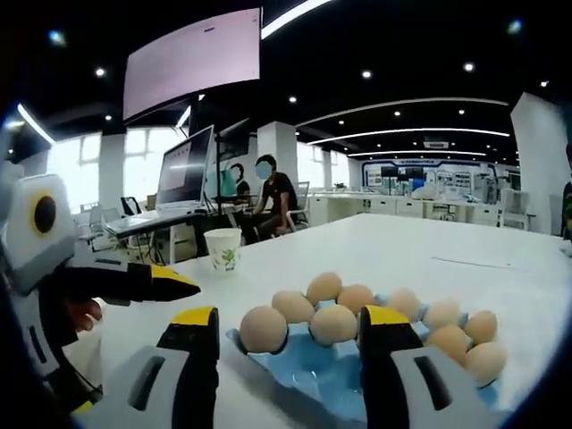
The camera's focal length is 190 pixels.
Of the surface at (391, 151) and the surface at (227, 155), the lower depth value goes to the surface at (227, 155).
Comparing the surface at (334, 139) and the surface at (388, 202), the more distant object is the surface at (334, 139).
Of the surface at (279, 356) and the surface at (360, 133), the camera is farther from the surface at (360, 133).
The estimated depth of the surface at (383, 160) from the camera is 18 ft.
